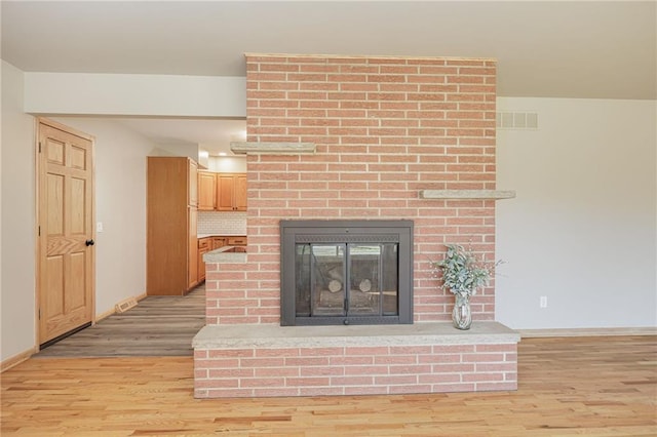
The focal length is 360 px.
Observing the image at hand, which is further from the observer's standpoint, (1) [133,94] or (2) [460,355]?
(1) [133,94]

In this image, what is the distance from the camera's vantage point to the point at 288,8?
2.06 m

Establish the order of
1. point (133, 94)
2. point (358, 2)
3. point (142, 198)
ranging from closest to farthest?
point (358, 2) → point (133, 94) → point (142, 198)

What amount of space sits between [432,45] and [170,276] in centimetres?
476

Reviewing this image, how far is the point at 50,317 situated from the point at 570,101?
5.48 metres

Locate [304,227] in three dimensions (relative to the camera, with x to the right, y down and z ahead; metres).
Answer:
(-0.18, 0.06, 2.61)

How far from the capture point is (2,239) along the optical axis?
2.81 meters

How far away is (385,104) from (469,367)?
1.98 metres

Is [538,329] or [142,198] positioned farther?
[142,198]

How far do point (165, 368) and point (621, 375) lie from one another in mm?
3523

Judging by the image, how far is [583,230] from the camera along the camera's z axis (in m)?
3.62

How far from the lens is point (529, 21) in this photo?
2.18m

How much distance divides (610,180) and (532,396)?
2537mm

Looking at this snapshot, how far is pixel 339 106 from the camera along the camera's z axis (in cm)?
266

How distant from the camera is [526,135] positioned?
3578 mm

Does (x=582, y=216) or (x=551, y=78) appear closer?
(x=551, y=78)

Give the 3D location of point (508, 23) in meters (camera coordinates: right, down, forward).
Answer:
(1.11, -1.21, 2.20)

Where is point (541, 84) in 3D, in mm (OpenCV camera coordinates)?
(1915, -1204, 3205)

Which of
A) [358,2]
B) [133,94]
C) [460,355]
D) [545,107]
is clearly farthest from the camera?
[545,107]

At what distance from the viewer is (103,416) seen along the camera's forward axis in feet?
7.08

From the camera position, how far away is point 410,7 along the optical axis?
80.7 inches

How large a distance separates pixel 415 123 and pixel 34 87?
3183 mm

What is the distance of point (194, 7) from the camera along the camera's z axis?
2.05 metres
